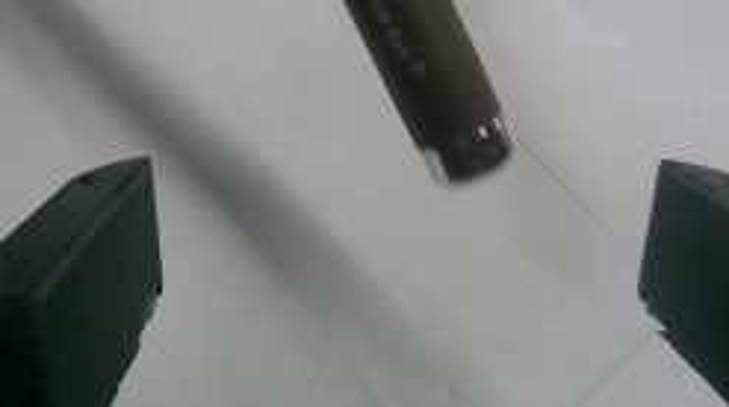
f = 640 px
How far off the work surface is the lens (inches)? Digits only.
7.1
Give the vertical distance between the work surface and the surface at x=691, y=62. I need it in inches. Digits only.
0.0
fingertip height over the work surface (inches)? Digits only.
3.2
